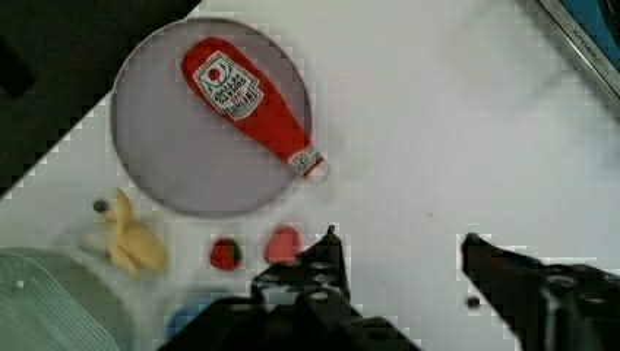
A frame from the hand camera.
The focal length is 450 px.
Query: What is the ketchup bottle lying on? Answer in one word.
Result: Plate
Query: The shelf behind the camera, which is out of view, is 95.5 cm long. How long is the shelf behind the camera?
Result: The shelf behind the camera is 95.5 cm long.
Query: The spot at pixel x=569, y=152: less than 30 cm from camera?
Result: No
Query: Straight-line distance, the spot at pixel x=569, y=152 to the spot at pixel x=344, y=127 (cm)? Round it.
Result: 29
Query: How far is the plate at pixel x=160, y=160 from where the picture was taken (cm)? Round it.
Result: 54
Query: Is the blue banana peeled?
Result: The banana is yellow, not blue, and it looks partly peeled.
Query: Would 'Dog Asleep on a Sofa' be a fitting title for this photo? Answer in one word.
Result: No
